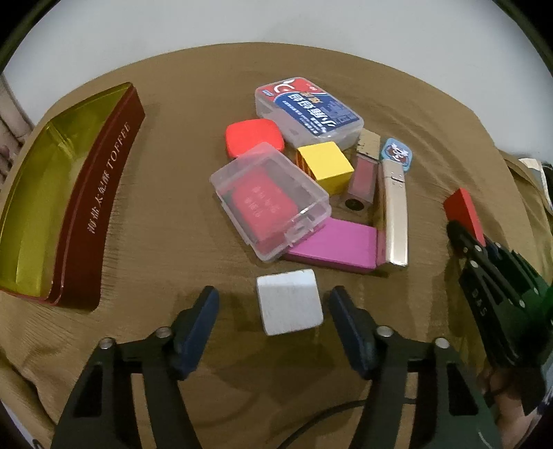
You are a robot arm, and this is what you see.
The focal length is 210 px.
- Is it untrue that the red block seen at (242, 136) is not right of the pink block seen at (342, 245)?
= no
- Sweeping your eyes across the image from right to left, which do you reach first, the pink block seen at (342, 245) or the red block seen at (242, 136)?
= the pink block
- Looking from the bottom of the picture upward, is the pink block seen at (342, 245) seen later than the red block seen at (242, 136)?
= no
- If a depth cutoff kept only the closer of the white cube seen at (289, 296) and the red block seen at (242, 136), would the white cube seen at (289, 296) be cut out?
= no
